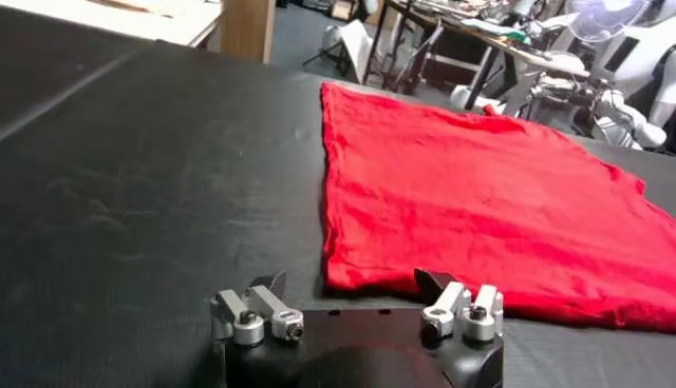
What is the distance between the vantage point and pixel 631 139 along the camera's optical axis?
1633 millimetres

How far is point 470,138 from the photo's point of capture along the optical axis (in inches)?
20.49

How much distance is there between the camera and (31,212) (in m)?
0.230

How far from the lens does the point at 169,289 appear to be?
0.689 ft

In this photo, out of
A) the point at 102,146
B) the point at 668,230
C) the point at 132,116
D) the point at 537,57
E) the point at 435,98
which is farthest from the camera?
the point at 435,98

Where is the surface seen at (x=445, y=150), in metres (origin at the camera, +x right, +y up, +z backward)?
(0.145, 0.067, -0.469)

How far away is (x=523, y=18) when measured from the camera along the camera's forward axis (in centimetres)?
248.2

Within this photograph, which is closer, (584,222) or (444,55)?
(584,222)

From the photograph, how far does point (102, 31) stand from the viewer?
1.742 feet

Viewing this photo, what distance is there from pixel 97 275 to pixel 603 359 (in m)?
0.344

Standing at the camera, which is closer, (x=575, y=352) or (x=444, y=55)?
(x=575, y=352)

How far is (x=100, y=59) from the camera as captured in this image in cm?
44.7

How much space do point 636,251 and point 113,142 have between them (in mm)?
537

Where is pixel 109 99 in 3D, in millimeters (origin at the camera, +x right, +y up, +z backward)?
(-246, 108, -373)

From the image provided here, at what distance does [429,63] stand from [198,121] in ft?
12.429

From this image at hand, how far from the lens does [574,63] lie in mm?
1531

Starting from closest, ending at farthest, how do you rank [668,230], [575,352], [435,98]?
1. [575,352]
2. [668,230]
3. [435,98]

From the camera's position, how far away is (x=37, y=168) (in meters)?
0.265

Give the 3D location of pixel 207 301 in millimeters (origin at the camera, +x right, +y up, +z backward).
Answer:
(-79, -61, -210)

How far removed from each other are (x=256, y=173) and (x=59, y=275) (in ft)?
0.554

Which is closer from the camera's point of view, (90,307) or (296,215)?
(90,307)

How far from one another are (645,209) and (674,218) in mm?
48

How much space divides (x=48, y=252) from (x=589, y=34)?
6.239ft
